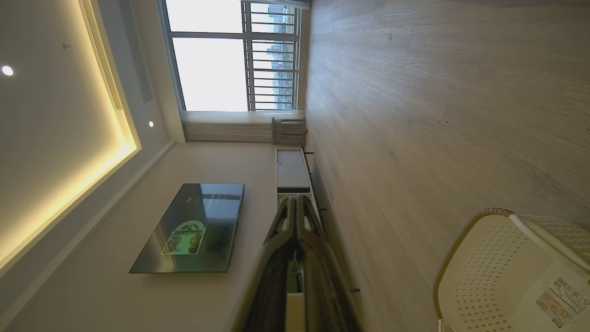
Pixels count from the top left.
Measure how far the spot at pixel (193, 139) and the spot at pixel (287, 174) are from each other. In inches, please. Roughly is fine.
99 in
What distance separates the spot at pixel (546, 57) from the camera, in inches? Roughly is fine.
15 in
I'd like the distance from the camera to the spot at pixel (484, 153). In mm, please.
527 mm
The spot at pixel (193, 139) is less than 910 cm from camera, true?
Yes
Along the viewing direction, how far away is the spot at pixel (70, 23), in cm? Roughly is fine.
243 cm
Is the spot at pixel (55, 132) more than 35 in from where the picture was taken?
Yes
